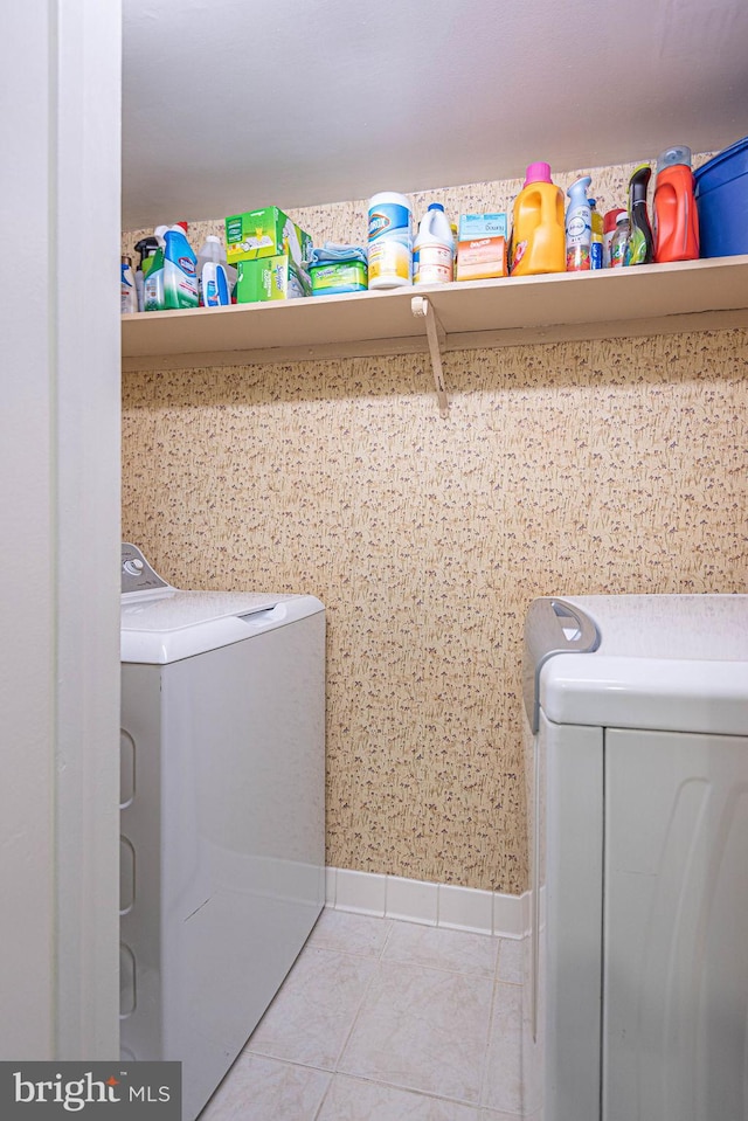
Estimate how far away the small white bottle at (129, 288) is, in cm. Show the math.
Opposite edges: (129, 257), (129, 314)
True size: about 16.3 cm
Apparent size = 314 - 257 = 57 px
Focal length: about 640 px
Distance from the camera = focal length * true size / apparent size = 640 * 16.3 / 57 = 183.0 cm
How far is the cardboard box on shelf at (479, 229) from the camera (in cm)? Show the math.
Opposite edges: (458, 227), (508, 226)
True size: about 12.4 cm
Apparent size = sqrt((508 - 458)^2 + (227 - 226)^2) = 50 px
Distance from the camera = focal length * true size / apparent size = 640 * 12.4 / 50 = 158.7 cm
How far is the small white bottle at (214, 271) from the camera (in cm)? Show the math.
Opposite edges: (212, 235), (220, 306)
True size: about 19.9 cm
Apparent size = sqrt((220 - 212)^2 + (306 - 235)^2) = 71 px
Distance from the camera = focal length * true size / apparent size = 640 * 19.9 / 71 = 179.4 cm
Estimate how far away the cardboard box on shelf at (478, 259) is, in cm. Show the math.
Opposite edges: (456, 259), (507, 259)
True size: about 12.5 cm
Apparent size = 507 - 456 = 51 px
Distance from the camera = focal length * true size / apparent size = 640 * 12.5 / 51 = 156.9 cm
